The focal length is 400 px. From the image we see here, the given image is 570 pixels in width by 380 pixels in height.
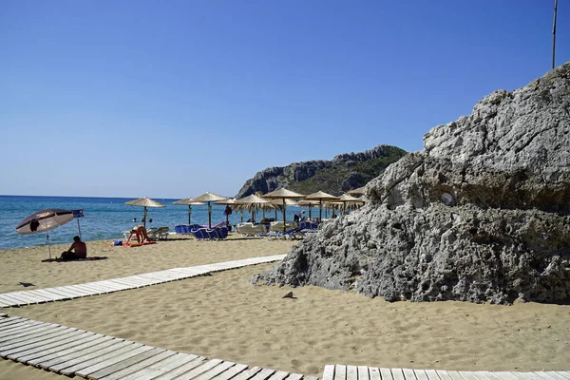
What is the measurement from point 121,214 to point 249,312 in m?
60.2

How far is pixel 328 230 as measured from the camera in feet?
25.1

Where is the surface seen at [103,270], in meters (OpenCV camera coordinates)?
(-4.59, 2.03, 10.03)

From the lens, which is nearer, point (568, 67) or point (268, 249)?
point (568, 67)

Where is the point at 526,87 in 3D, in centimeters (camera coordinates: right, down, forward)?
(396, -167, 652)

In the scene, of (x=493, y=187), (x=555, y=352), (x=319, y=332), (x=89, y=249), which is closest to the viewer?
(x=555, y=352)

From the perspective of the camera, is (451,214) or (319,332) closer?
(319,332)

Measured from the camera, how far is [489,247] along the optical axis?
564 cm

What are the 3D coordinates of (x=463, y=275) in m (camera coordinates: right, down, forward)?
(2.52, 1.22, 5.63)

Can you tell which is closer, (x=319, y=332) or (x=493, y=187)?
(x=319, y=332)

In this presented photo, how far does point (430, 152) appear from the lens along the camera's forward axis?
22.8ft

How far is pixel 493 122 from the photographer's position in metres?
6.49

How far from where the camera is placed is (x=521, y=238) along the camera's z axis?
5613mm

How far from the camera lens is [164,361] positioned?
382 centimetres

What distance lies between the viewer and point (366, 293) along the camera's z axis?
624 cm

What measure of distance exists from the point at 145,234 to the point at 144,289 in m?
10.9

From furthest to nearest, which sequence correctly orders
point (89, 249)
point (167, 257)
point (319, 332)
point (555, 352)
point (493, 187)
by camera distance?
point (89, 249)
point (167, 257)
point (493, 187)
point (319, 332)
point (555, 352)

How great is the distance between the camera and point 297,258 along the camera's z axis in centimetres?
752

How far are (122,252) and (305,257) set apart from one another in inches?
370

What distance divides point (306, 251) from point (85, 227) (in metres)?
31.0

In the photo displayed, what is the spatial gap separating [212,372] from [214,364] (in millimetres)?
190

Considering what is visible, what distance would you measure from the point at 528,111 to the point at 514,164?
0.98 m

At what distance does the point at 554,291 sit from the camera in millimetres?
5379
